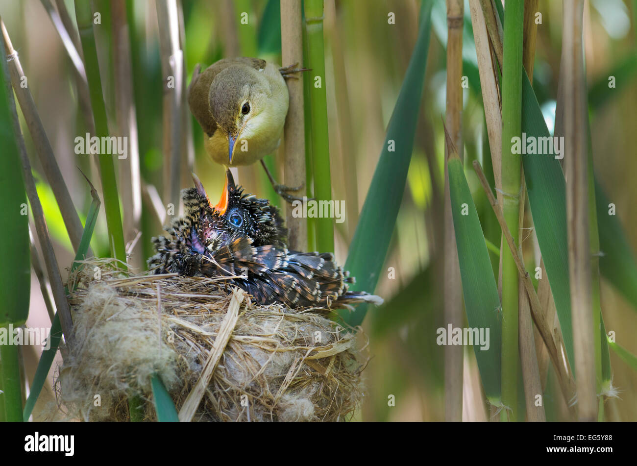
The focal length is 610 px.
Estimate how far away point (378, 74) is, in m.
0.265
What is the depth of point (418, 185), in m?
0.261
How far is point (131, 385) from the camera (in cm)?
20.1
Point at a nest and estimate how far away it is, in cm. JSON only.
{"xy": [201, 353], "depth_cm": 20.7}
